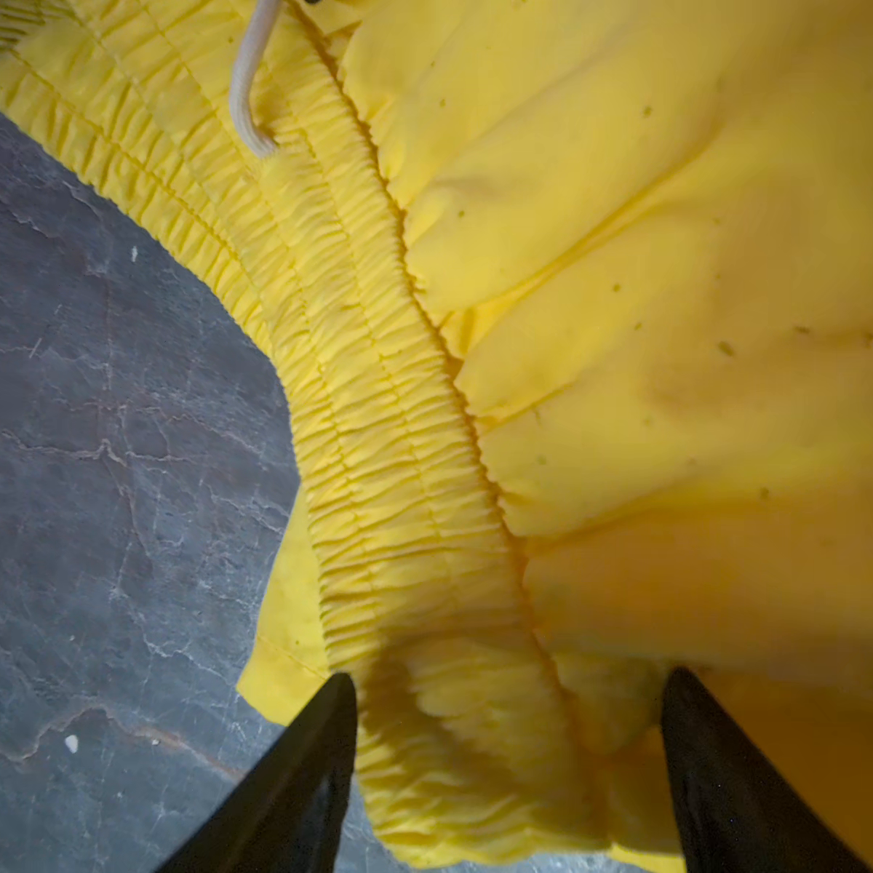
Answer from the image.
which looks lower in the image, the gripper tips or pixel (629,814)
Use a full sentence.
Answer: In the image, pixel (629,814) appears lower than the gripper tips.
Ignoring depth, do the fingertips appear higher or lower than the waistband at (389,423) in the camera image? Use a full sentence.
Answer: In the camera image, the fingertips appear lower than the waistband at (389,423).
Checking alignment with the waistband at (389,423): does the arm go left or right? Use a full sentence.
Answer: Relative to my fingers, the waistband at (389,423) is on my left.
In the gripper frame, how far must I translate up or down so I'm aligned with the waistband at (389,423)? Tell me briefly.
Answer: It's 3.8 cm up in the gripper's frame.
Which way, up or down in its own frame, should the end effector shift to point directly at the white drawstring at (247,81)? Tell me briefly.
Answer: It's up in the gripper's frame.
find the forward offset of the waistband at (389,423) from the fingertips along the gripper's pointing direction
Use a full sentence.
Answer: Ignoring sideways offset, the waistband at (389,423) is ahead of the fingertips along the tool axis by 3.7 cm.
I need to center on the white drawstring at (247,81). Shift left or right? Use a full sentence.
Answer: For alignment with the white drawstring at (247,81), the direction of travel is left.
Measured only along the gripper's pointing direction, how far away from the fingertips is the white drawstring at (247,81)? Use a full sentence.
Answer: Moving straight along its axis, the tool tip reaches the level of the white drawstring at (247,81) after 8.3 cm.
